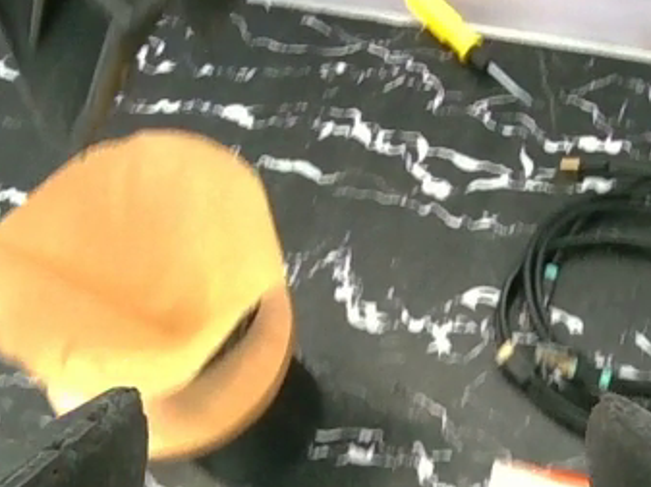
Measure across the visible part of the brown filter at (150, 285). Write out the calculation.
Real span: about 13.1 cm
Endpoints: (43, 182), (270, 401)
Span in the image = sqrt((270 - 43)^2 + (401 - 182)^2) = 315 px
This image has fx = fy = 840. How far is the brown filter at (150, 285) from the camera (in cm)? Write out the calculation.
Depth = focal length * real span / span in the image = 840 * 13.1 / 315 = 34.9 cm
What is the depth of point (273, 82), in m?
0.634
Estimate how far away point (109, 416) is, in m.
0.129
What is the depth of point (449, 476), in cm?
49.4
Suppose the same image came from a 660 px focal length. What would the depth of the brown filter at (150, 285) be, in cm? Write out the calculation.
Depth = focal length * real span / span in the image = 660 * 13.1 / 315 = 27.4 cm
